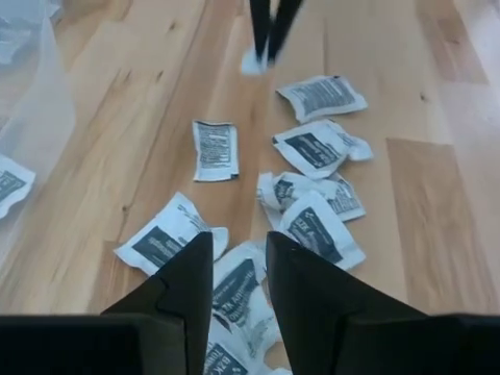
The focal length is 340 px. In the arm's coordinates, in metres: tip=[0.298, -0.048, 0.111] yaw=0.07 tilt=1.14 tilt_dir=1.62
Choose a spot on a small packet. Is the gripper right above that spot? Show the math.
Small packet: pixel (216, 141)
Going straight down, the gripper lands at: (227, 335)
Offset right in the picture: about -0.004 m
Offset up in the picture: about 0.126 m
Picture right, in the arm's axes = (cos(yaw), sin(yaw)) = (cos(0.07), sin(0.07)) = (0.998, 0.070)
Picture up, in the arm's axes = (-sin(yaw), cos(yaw)) = (-0.070, 0.998)
Move = offset right * picture right + offset up * picture up = -0.004 * (0.998, 0.070) + 0.126 * (-0.070, 0.998) = (-0.013, 0.125) m
Goal = tip + move = (0.298, -0.048) + (-0.013, 0.125) = (0.285, 0.077) m
Distance to move = sqrt((-0.013)^2 + 0.125^2) = 0.126 m
Lined up (within 0.02 m)? 0.126 >= 0.02, so no
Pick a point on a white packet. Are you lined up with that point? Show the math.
White packet: pixel (177, 224)
Going straight down, the gripper lands at: (227, 335)
Offset right in the picture: about -0.027 m
Offset up in the picture: about 0.062 m
Picture right, in the arm's axes = (cos(yaw), sin(yaw)) = (cos(0.07), sin(0.07)) = (0.998, 0.070)
Picture up, in the arm's axes = (-sin(yaw), cos(yaw)) = (-0.070, 0.998)
Move = offset right * picture right + offset up * picture up = -0.027 * (0.998, 0.070) + 0.062 * (-0.070, 0.998) = (-0.031, 0.060) m
Goal = tip + move = (0.298, -0.048) + (-0.031, 0.060) = (0.267, 0.012) m
Distance to move = sqrt((-0.031)^2 + 0.060^2) = 0.068 m
Lined up (within 0.02 m)? 0.068 >= 0.02, so no
